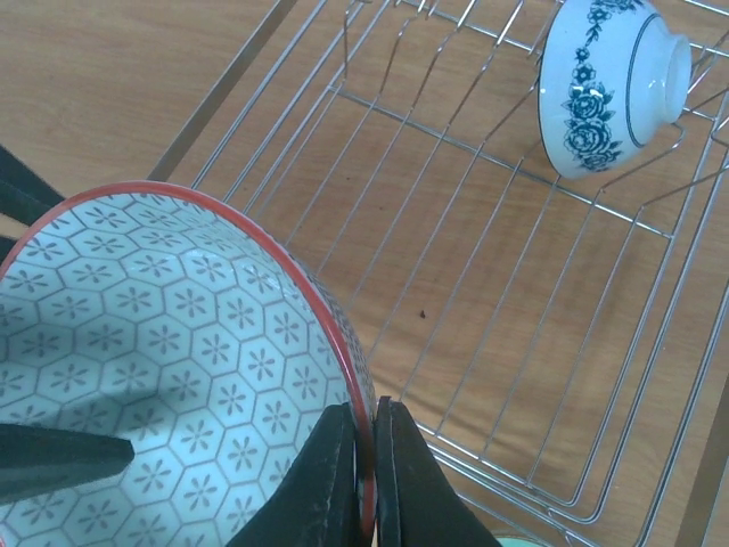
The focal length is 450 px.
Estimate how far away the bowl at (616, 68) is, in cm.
26.5
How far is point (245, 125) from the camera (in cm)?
37.9
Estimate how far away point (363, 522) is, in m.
0.077
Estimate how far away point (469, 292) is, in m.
0.329
